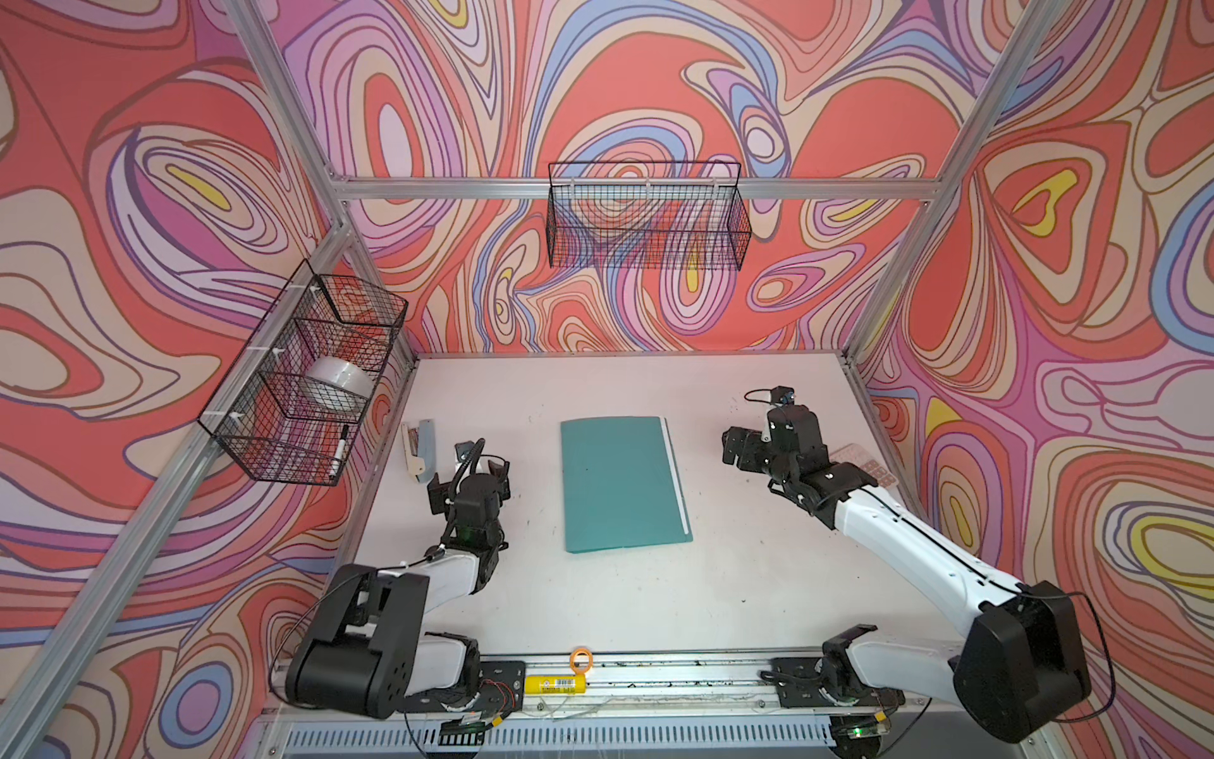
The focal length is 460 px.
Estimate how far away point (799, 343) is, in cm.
127.9
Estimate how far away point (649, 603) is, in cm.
83.9
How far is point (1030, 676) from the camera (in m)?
0.41
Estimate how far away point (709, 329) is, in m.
1.24
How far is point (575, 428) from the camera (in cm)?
108.8
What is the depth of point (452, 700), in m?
0.68
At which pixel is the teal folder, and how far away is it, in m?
(624, 486), 0.979 m
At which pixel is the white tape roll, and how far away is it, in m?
(349, 376), 0.772 m
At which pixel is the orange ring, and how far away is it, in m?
(578, 651), 0.774 m
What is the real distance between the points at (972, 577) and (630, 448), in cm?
66.9
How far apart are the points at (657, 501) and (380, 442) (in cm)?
67.4
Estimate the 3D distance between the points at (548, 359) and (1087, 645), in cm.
114.2
